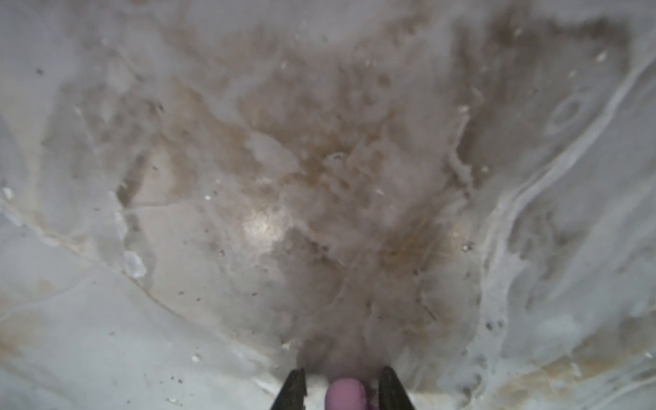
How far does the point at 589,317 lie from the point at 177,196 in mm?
116

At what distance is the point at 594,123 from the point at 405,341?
0.228 feet

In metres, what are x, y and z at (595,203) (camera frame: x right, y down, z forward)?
(0.063, 0.000, 0.065)

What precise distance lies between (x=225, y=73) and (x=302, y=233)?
3.9 centimetres

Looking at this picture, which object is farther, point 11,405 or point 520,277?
point 11,405

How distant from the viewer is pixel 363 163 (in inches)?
2.71

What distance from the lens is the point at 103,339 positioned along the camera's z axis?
0.329 ft

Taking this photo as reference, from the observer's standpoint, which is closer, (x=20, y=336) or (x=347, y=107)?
(x=347, y=107)

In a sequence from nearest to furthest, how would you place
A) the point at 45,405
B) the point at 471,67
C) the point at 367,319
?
the point at 471,67 < the point at 367,319 < the point at 45,405

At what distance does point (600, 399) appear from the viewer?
3.36 inches

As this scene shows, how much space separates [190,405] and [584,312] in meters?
0.13

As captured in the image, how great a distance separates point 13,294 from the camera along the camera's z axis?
97mm

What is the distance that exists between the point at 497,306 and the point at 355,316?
0.132 feet

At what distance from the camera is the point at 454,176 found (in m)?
0.07

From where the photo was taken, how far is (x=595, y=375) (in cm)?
8.2

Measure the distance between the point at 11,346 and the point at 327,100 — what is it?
5.42 inches

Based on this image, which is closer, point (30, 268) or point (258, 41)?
point (258, 41)

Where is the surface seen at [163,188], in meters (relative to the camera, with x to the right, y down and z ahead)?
(-0.042, -0.004, 0.077)

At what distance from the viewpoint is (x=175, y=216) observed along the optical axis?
0.262 ft

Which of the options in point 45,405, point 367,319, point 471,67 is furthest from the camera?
point 45,405

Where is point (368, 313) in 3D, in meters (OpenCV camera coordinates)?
(0.012, 0.030, 0.084)

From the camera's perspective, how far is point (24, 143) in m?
0.08

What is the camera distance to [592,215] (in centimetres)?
6.6
